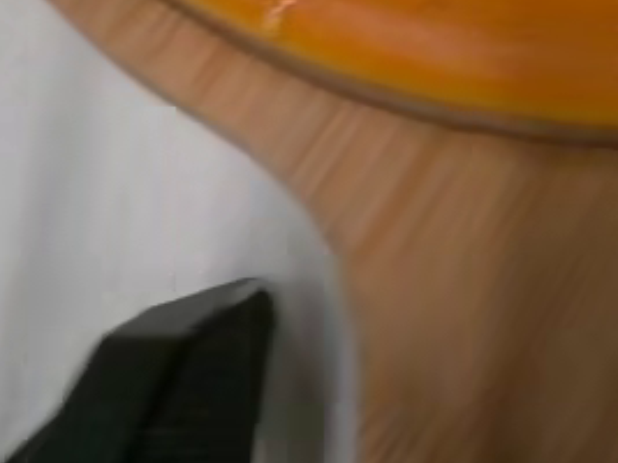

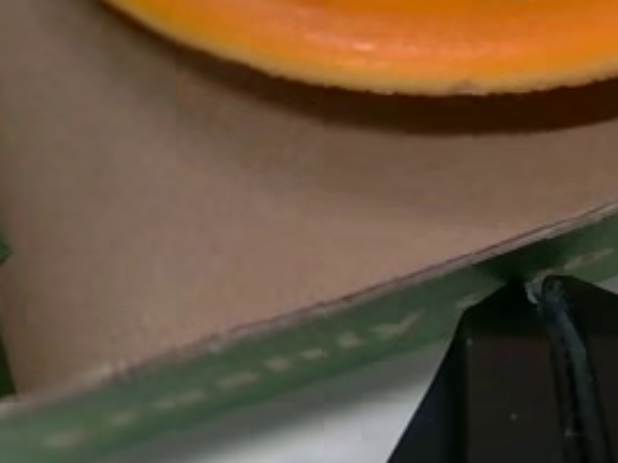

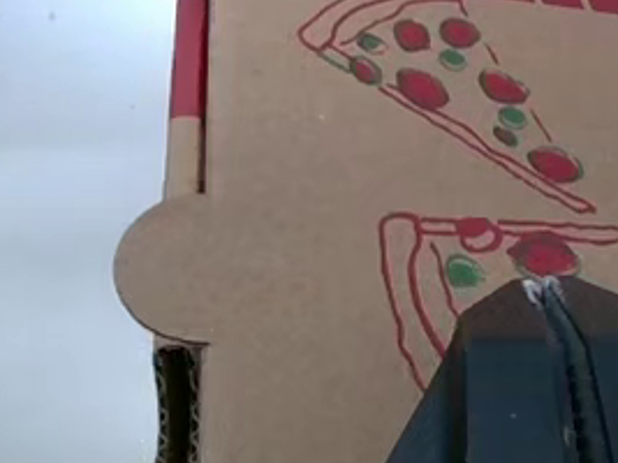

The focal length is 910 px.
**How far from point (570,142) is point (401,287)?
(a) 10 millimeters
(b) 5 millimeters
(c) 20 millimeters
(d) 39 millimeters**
d

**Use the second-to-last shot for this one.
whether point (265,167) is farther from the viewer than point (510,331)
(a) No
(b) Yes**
b

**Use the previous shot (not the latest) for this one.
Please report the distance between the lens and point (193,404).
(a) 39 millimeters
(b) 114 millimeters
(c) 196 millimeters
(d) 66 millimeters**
b

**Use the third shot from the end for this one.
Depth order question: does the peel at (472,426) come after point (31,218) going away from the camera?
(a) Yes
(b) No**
b

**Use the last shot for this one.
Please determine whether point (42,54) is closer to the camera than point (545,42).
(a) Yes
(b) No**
b

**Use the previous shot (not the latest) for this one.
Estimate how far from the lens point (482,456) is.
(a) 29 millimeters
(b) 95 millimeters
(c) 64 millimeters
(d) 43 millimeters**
c

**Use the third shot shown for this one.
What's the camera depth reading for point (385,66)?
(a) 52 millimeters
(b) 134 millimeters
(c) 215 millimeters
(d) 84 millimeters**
b

